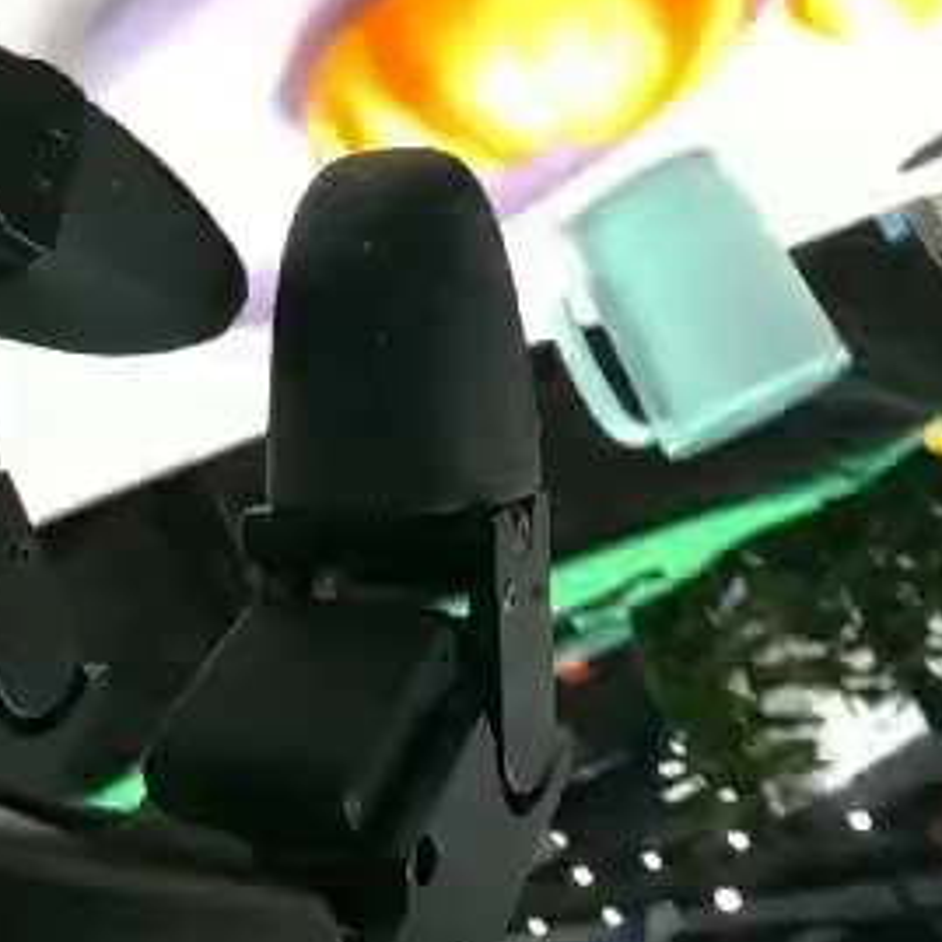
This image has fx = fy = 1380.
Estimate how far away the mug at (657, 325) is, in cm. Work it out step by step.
True span: about 9.5 cm
Edge pixels: (572, 379), (783, 247)
Apparent span = sqrt((783 - 572)^2 + (379 - 247)^2) = 249 px
Depth = focal length * true span / apparent span = 1380 * 9.5 / 249 = 52.7 cm
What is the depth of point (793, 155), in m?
0.59
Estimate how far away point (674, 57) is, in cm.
28.2
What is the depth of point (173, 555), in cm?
84.5
